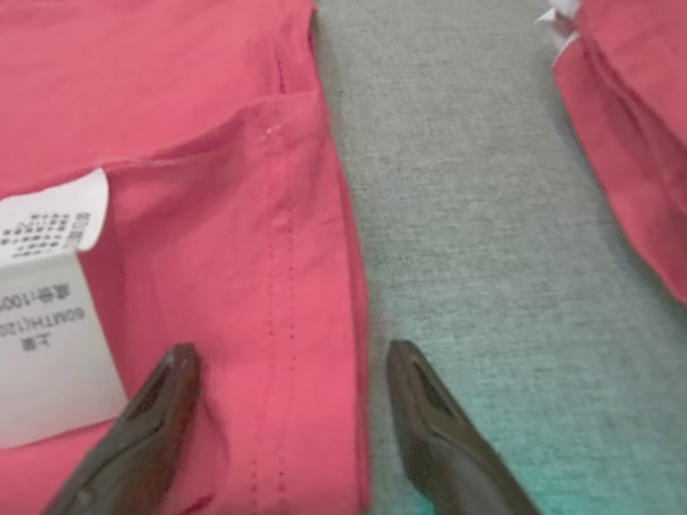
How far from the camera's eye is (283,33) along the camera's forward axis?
0.535ft

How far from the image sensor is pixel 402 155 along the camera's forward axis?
14.1cm

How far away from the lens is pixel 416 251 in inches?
4.71

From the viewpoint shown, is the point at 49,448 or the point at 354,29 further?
the point at 354,29

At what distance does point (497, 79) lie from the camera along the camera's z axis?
0.167 metres

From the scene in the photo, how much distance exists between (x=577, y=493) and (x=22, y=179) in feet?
0.503

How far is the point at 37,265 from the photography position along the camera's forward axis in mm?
80

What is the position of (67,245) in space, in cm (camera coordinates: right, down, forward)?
(-5.3, -0.3, 8.5)

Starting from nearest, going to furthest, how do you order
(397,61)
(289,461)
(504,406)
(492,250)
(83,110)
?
(289,461) < (504,406) < (492,250) < (83,110) < (397,61)

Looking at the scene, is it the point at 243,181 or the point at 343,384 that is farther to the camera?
the point at 243,181

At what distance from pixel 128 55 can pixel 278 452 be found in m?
0.158

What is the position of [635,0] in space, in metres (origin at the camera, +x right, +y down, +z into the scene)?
(0.073, -0.064, 0.133)

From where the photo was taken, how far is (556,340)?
10.6 cm

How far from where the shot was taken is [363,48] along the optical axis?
18.1cm

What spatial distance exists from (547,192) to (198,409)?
0.105 metres

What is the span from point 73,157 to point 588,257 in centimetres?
14.0

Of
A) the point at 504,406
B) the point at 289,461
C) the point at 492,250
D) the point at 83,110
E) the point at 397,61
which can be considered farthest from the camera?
the point at 397,61

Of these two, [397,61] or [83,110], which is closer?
[83,110]

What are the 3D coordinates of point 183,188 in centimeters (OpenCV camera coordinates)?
(-3.8, -1.7, 11.2)

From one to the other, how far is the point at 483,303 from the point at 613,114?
6.1cm

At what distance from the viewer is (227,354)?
0.308ft

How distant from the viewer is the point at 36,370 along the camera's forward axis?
0.079 meters

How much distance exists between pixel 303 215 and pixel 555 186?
0.233ft
